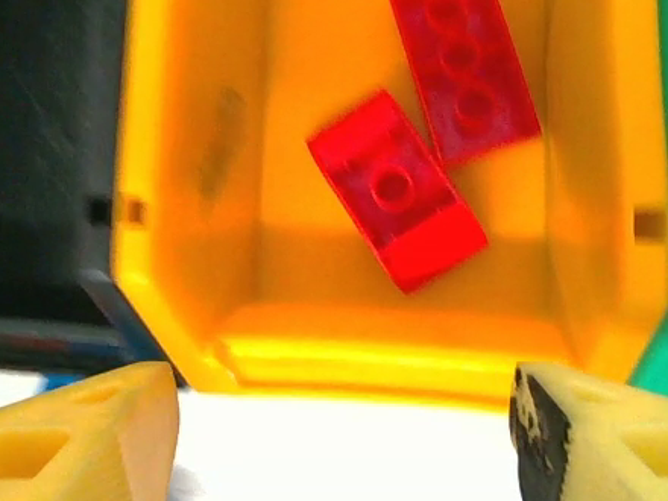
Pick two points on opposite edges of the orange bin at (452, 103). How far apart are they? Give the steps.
Actual size ≈ 12.2 cm
Edges: (123, 103), (661, 103)
Size in the image = 661 - 123 = 538 px
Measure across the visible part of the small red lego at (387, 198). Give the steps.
Actual size ≈ 3.1 cm
Edges: (354, 221), (437, 165)
Size in the image = √((437 - 354)² + (221 - 165)²) = 100 px
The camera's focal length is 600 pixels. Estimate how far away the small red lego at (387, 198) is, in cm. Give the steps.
Distance from the camera = focal length · actual size / size in the image = 600 · 3.1 / 100 = 18.6 cm
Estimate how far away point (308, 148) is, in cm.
19.7
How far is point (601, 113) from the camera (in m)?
0.138
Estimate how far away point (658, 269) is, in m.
0.122
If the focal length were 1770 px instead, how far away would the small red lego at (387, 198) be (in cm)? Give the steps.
Distance from the camera = focal length · actual size / size in the image = 1770 · 3.1 / 100 = 54.9 cm
